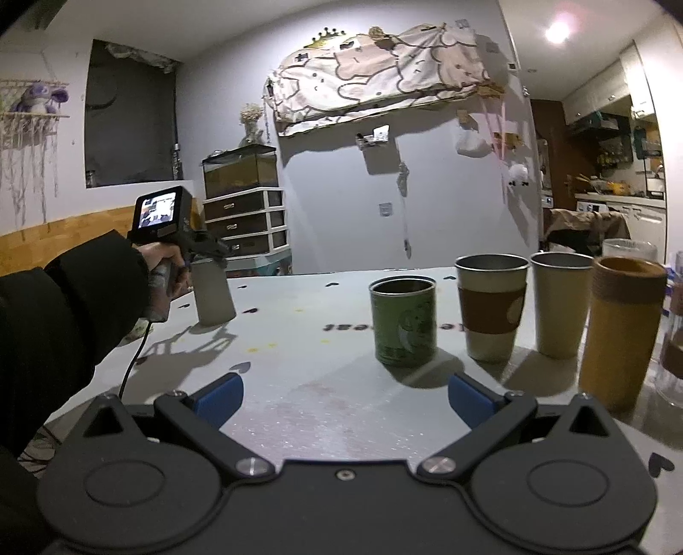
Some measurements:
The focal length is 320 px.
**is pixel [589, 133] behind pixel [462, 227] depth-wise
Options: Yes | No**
Yes

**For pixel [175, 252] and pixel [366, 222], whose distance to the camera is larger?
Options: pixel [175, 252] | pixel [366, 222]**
pixel [366, 222]

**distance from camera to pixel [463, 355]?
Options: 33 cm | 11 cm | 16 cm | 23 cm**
33 cm

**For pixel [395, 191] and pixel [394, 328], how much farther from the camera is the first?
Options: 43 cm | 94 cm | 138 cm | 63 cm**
94 cm

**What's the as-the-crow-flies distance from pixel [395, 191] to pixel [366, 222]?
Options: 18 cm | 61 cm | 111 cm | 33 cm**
18 cm

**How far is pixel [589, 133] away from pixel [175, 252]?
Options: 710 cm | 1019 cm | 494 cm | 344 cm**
344 cm

